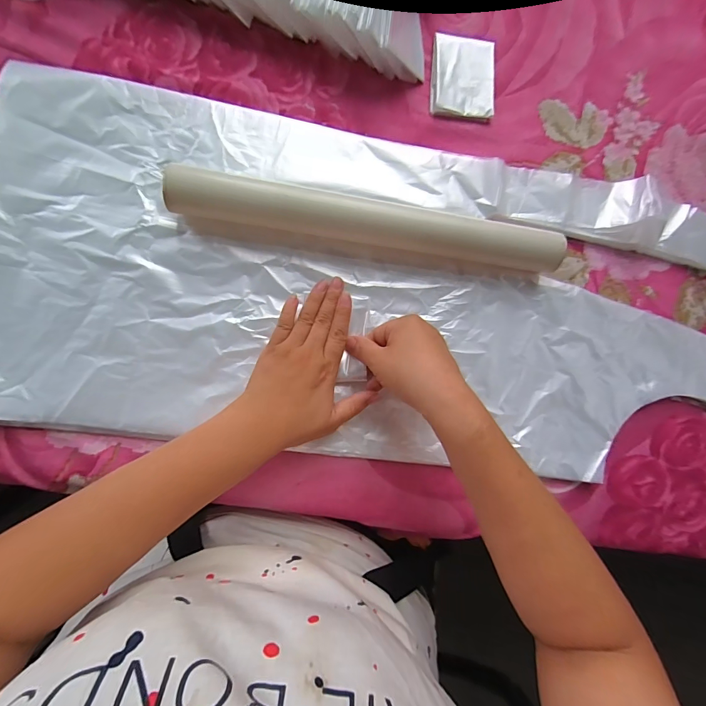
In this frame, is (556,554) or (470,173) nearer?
(556,554)

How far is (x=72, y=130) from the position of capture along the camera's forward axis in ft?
1.028

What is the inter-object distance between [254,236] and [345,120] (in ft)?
0.489

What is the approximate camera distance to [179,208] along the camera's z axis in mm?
306

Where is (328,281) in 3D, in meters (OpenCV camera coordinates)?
(-0.022, -0.067, 0.337)

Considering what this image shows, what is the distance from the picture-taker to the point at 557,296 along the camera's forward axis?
1.206ft

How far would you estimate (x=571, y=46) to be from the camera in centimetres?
38.4

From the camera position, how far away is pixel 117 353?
31.8 centimetres

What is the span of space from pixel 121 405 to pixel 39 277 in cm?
12.9

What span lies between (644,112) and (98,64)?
1.795 ft

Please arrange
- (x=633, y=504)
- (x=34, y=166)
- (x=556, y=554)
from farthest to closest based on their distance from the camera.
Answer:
(x=633, y=504) > (x=34, y=166) > (x=556, y=554)

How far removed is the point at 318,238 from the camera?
336 mm

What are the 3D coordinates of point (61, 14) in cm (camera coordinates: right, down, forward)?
(-26.0, -30.2, 32.3)

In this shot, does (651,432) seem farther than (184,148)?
Yes

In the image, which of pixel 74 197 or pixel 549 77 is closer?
pixel 74 197

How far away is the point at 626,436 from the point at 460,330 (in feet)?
0.684

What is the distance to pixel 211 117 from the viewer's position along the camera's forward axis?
0.330 metres

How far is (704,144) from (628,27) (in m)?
0.152

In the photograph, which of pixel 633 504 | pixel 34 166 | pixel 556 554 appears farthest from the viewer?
pixel 633 504

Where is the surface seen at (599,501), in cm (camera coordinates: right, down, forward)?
(25.6, 15.4, 37.7)

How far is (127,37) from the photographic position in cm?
32.7

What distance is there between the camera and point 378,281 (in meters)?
0.349

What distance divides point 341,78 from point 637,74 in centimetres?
32.3
